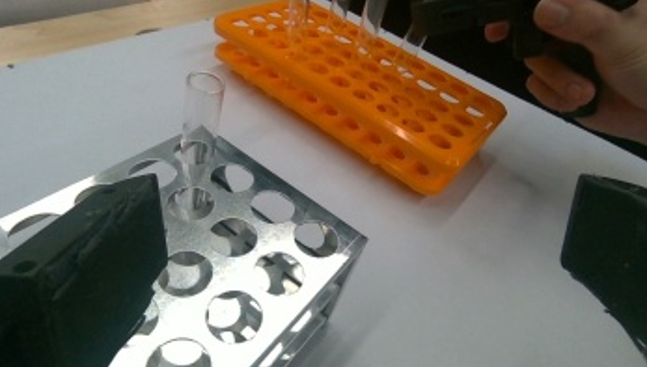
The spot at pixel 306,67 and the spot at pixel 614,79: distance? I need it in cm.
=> 21.3 cm
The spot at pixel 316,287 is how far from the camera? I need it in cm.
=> 15.1 cm
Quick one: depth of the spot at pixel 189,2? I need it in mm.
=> 516 mm
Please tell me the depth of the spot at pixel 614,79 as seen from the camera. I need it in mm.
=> 265 mm
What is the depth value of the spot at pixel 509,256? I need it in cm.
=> 28.8 cm
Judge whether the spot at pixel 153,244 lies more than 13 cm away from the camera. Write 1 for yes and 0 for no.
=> 0
